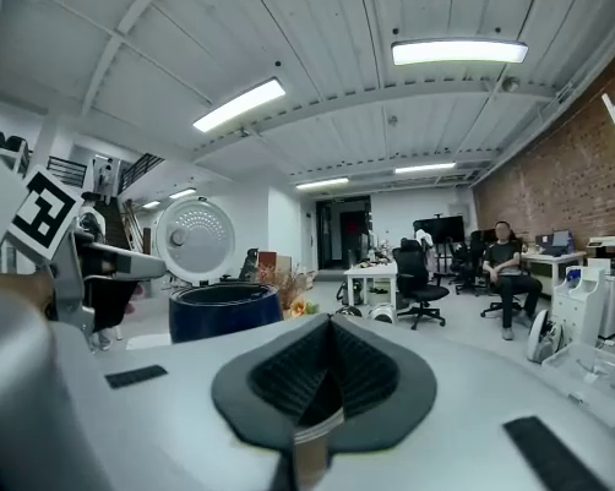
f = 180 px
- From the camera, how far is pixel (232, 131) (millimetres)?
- 2554 millimetres
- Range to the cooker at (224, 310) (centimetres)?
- 33.9 centimetres
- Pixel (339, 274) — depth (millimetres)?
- 5143 millimetres
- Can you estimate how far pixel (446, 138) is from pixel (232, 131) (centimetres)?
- 370.5 centimetres
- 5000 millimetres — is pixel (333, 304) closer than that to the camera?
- yes
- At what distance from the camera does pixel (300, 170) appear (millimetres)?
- 4150 millimetres
